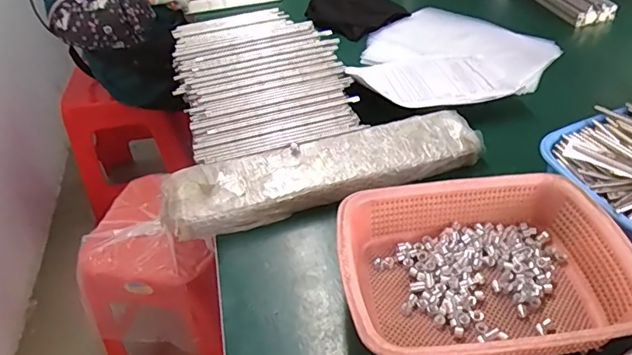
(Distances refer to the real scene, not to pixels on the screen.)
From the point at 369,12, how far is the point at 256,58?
368mm

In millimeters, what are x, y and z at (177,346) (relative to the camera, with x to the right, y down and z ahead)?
(-275, 336, 985)

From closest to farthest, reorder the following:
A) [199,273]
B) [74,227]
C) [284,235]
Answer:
[284,235] → [199,273] → [74,227]

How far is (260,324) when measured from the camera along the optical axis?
0.542 meters

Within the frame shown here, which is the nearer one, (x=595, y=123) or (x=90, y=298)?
(x=595, y=123)

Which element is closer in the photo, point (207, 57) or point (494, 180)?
point (494, 180)

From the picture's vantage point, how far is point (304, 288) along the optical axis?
1.894 ft

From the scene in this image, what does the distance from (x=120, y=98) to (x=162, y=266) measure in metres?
0.601

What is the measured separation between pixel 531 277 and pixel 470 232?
8.4 cm

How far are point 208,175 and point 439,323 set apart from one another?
353 millimetres

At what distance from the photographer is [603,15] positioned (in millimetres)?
991

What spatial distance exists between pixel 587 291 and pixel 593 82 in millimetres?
1025

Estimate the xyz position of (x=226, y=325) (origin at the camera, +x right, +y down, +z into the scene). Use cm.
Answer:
(-9.7, 16.2, 53.8)

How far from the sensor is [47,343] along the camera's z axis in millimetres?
1297

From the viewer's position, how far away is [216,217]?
62.7 cm

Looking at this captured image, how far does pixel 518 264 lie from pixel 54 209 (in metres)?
1.561

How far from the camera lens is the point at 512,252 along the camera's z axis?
1.892 ft

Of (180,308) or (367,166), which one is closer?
(367,166)

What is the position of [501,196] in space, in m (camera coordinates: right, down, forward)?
(0.228, 0.023, 0.596)

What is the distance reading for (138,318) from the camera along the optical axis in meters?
0.984

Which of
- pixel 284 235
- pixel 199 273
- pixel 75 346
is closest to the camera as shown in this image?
pixel 284 235

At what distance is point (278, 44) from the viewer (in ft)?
2.765

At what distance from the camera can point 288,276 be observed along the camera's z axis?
0.589 meters
